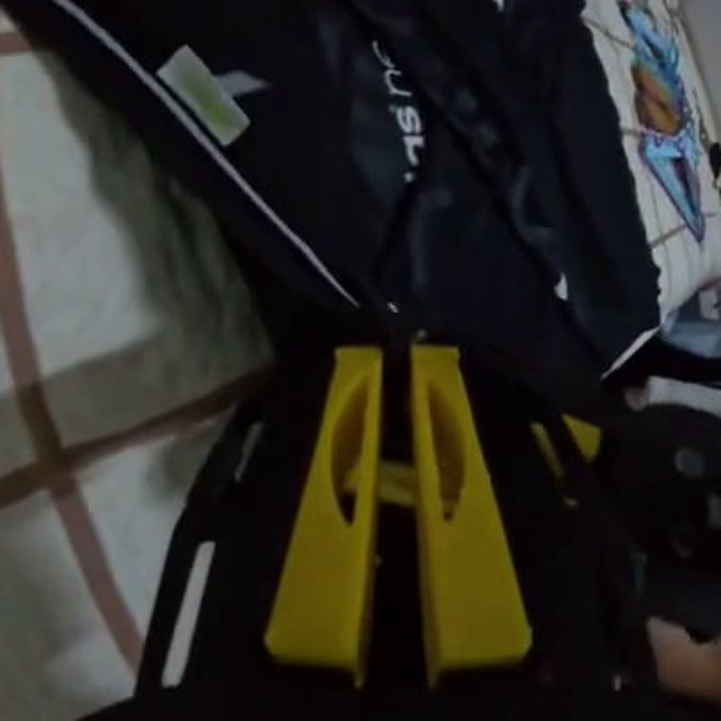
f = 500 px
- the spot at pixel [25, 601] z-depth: 8.1 inches
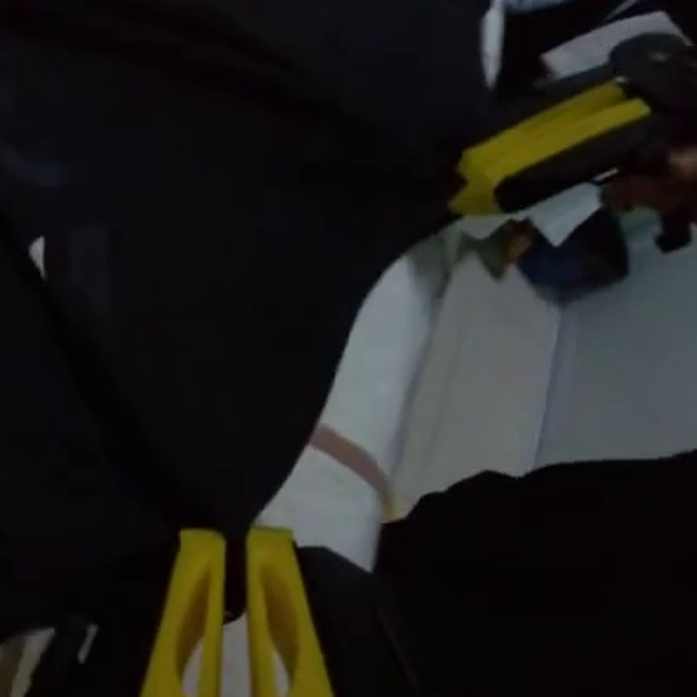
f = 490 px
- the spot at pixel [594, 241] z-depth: 62.8 inches
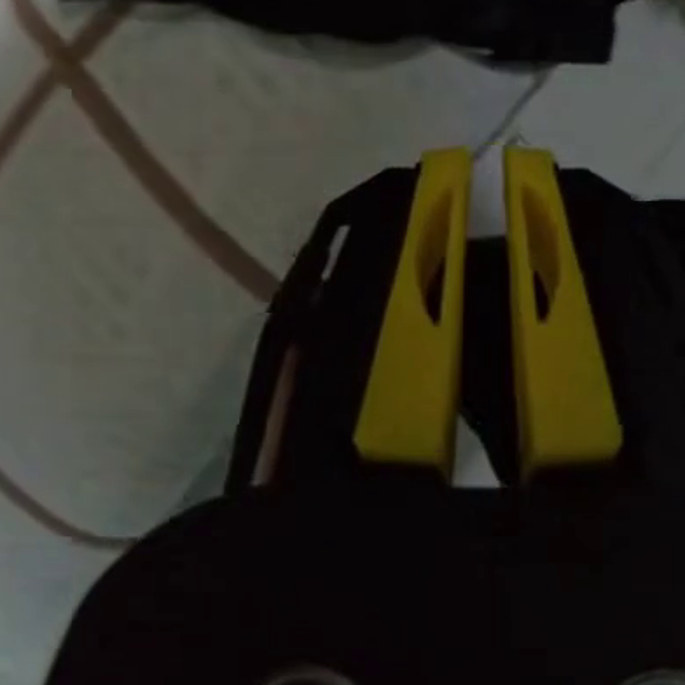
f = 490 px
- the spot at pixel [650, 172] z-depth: 45.7 inches
